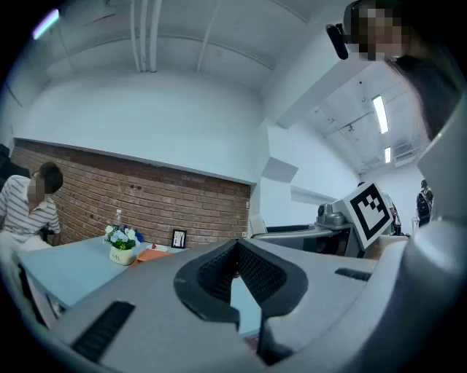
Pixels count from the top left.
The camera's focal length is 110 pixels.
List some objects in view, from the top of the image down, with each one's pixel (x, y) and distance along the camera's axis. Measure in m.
- black picture frame: [182, 245]; 0.794 m
- orange tray: [147, 254]; 0.404 m

